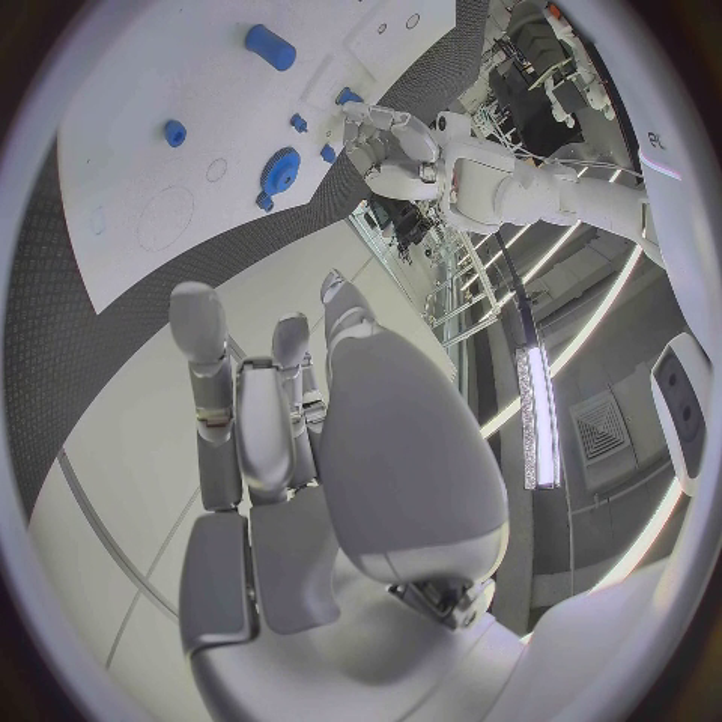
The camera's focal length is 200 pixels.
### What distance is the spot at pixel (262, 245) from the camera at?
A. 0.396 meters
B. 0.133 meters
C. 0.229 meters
A. 0.396 meters

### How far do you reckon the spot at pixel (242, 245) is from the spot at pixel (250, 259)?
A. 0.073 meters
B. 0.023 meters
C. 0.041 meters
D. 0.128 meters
A. 0.073 meters

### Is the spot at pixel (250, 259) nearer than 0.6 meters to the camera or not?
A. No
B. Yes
B. Yes

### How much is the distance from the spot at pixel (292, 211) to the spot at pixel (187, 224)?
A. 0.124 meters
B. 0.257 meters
B. 0.257 meters

